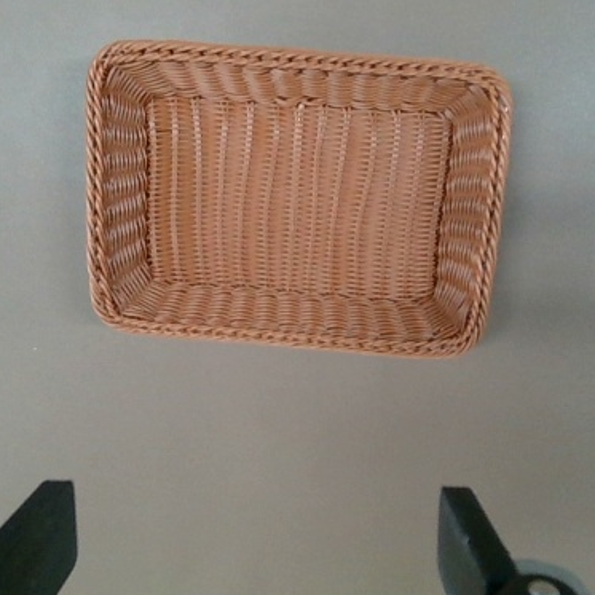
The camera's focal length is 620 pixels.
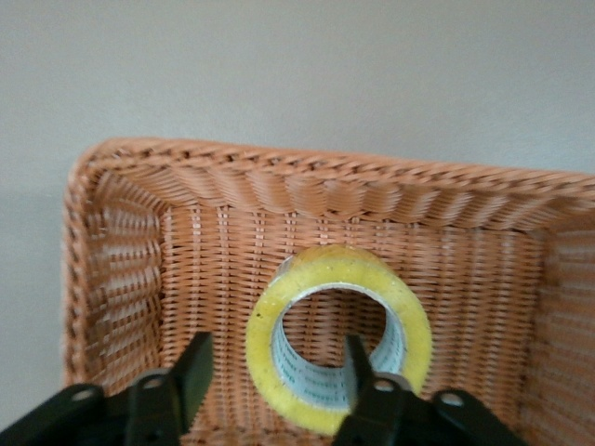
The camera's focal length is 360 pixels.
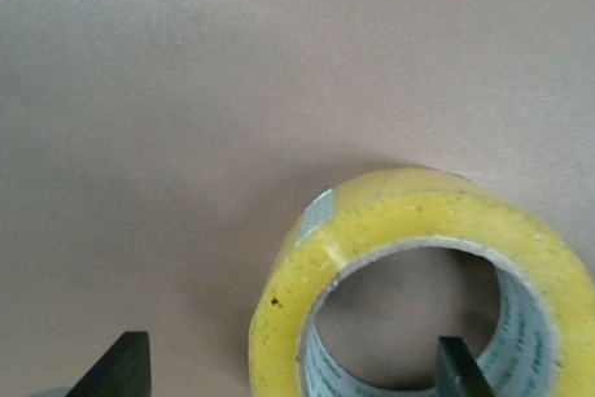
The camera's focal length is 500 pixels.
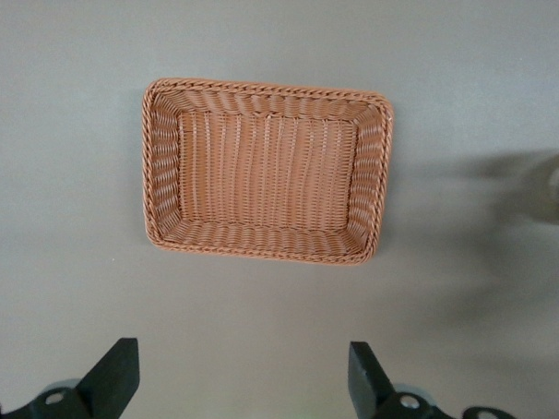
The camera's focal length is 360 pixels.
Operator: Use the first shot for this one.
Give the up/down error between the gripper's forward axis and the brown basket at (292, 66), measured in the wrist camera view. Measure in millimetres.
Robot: Up 209 millimetres
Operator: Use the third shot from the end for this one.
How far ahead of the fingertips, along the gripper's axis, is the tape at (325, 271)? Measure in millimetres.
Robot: Approximately 49 millimetres
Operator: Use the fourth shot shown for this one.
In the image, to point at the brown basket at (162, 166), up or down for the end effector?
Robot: Up
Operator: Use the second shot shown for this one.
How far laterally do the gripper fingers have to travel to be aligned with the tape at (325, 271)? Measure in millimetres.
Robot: Right 24 millimetres
